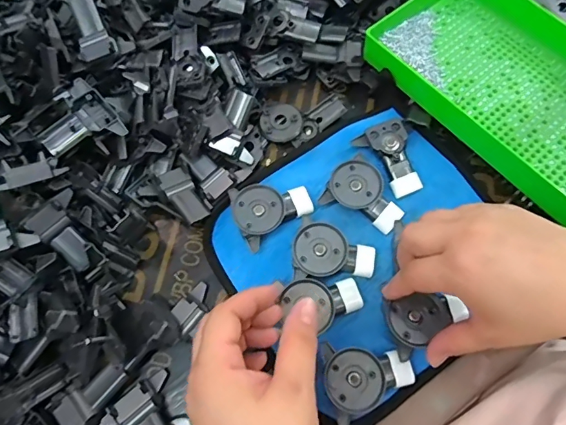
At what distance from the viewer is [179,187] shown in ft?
1.281

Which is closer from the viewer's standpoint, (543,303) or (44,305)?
(543,303)

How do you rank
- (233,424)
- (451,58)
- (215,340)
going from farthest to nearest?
(451,58) → (215,340) → (233,424)

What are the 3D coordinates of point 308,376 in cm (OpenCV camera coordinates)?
(1.4, 8.5, 23.6)

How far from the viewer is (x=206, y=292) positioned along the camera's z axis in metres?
0.375

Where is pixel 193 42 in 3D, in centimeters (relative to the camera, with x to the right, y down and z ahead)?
(-8.0, -15.3, 40.2)

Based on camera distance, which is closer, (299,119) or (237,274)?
(237,274)

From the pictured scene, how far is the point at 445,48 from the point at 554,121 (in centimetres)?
11.7

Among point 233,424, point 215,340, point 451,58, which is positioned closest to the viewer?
point 233,424

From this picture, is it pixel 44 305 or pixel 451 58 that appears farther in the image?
pixel 451 58

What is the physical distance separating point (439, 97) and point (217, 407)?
287 millimetres

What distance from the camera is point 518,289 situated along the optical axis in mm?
250

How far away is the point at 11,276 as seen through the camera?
34.6cm

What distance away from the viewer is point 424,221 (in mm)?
300

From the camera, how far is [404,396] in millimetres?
330

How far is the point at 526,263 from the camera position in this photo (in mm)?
254

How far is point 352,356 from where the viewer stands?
327 mm

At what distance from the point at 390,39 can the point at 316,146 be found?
0.121 metres

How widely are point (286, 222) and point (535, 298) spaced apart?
196 millimetres

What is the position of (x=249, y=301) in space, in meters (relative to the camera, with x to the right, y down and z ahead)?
(-0.020, 0.053, 0.272)

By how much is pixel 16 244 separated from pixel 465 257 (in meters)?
0.308

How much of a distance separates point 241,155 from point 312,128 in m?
0.073

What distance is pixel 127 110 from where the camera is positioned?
391 mm
